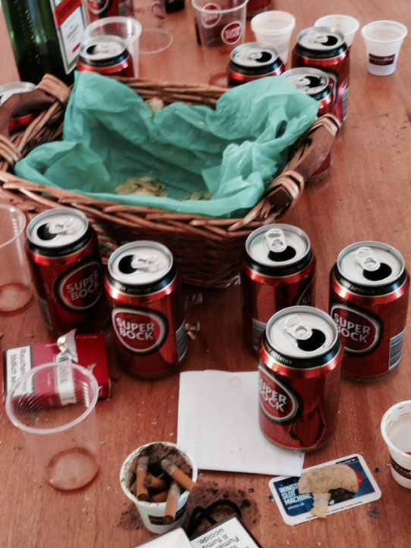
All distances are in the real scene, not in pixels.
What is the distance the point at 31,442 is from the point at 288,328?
29 cm

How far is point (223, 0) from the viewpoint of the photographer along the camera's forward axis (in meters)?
1.45

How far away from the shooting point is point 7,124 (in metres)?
1.04

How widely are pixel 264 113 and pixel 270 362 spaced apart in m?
0.42

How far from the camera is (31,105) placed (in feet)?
3.52

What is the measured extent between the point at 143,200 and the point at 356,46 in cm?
75

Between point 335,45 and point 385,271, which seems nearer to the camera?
point 385,271

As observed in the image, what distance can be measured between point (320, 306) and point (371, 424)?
193mm

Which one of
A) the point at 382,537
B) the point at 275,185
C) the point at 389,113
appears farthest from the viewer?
the point at 389,113

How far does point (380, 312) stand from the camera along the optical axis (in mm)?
799

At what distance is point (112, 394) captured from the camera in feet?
2.91

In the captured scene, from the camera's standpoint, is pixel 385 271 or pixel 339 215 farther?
pixel 339 215

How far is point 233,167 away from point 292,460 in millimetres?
385

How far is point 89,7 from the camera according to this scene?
61.6 inches

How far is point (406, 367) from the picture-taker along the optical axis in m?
0.88

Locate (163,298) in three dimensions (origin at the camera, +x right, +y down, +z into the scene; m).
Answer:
(-0.04, 0.03, 0.82)

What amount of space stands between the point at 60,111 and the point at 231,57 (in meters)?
0.26

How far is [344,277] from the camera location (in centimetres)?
80

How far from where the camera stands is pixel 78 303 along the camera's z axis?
91 cm

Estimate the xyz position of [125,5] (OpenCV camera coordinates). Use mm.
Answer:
(-158, -528, 1545)

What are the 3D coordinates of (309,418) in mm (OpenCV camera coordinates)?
(102, 142, 762)

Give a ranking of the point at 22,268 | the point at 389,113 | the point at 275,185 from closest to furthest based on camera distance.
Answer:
1. the point at 275,185
2. the point at 22,268
3. the point at 389,113

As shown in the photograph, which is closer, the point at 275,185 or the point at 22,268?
the point at 275,185
